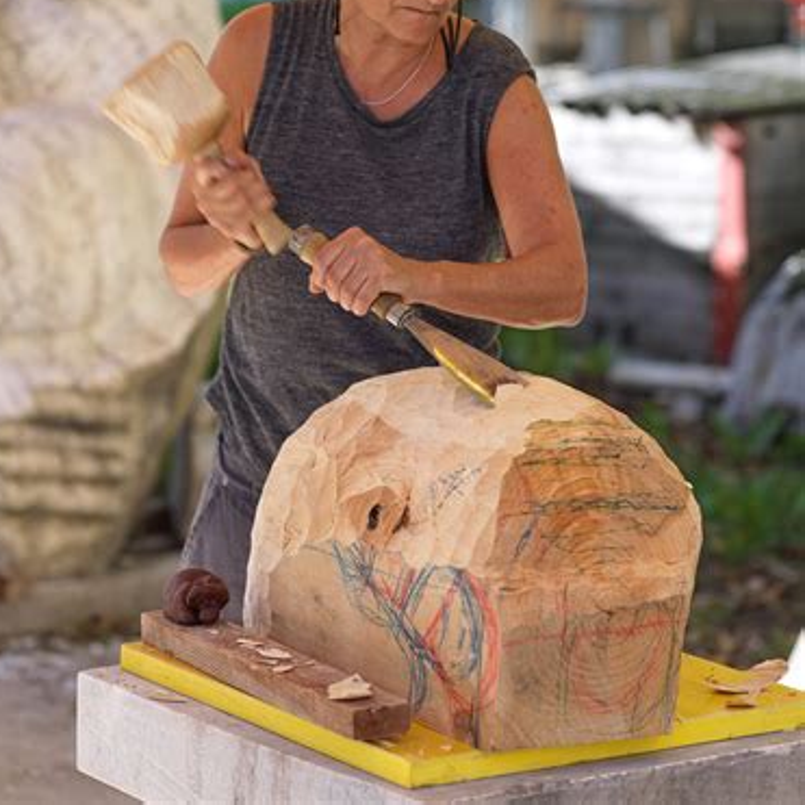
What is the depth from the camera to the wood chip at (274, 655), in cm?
381.1
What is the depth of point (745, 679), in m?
3.970
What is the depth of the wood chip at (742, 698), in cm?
386.4
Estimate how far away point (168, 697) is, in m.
3.844
